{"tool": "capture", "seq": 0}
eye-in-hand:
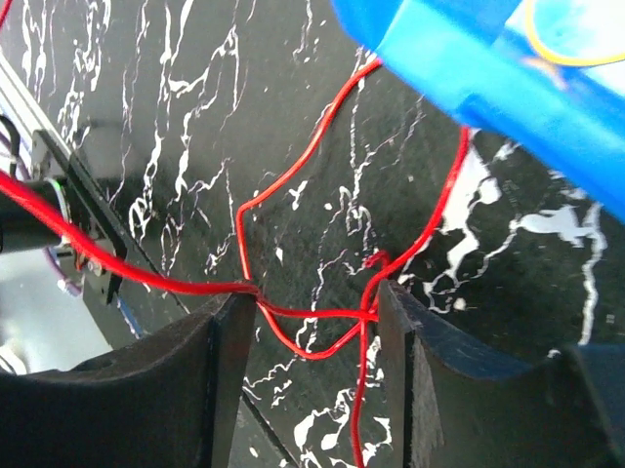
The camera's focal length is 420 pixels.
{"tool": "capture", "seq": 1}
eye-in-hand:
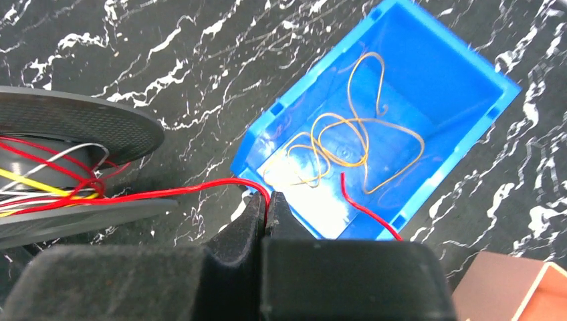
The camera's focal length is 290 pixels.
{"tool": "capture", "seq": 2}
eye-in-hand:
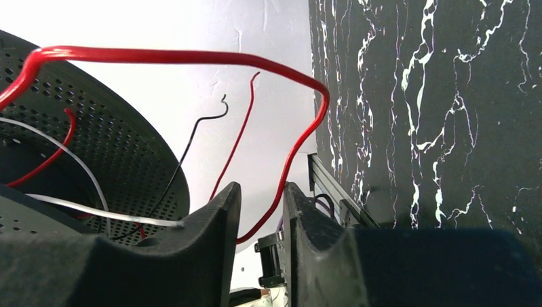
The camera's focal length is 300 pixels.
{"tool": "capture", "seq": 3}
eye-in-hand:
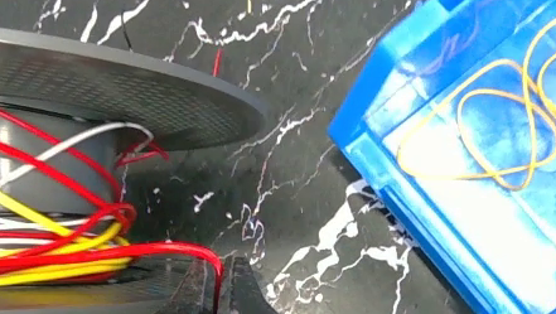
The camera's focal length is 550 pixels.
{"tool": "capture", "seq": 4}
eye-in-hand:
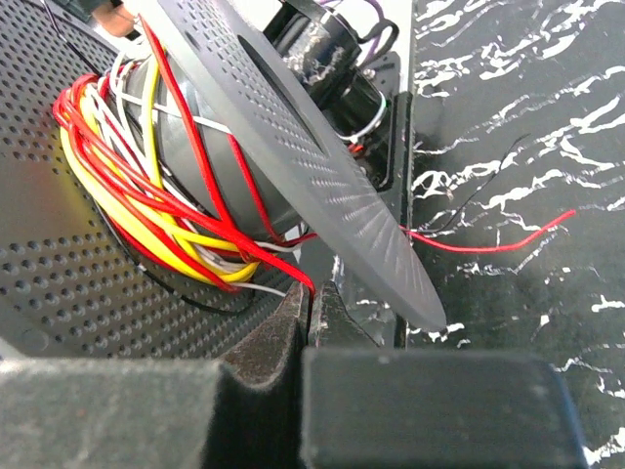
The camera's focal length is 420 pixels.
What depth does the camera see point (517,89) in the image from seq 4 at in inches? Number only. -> 13.6
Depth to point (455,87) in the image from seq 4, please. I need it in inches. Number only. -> 15.7
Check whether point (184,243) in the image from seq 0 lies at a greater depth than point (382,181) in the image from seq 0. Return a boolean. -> True
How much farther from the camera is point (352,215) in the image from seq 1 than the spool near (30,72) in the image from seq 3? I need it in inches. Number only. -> 8.0
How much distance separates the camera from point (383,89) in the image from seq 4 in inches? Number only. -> 18.7
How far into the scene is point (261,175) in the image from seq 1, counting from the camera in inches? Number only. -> 13.8
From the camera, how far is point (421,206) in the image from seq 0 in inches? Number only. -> 6.3
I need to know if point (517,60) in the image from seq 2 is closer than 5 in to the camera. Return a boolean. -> False
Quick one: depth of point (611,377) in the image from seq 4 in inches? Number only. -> 8.4
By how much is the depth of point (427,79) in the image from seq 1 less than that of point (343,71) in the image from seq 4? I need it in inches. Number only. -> 2.4
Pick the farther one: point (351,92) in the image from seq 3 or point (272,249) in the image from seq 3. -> point (272,249) in the image from seq 3
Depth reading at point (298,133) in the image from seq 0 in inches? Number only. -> 7.8
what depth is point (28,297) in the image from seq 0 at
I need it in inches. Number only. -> 23.1
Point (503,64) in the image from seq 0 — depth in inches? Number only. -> 3.2
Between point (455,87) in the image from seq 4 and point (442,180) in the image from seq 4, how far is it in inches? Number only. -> 4.2
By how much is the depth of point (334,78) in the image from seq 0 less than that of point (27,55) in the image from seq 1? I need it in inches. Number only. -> 7.8
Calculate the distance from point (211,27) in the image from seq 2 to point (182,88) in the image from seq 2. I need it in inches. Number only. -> 5.5
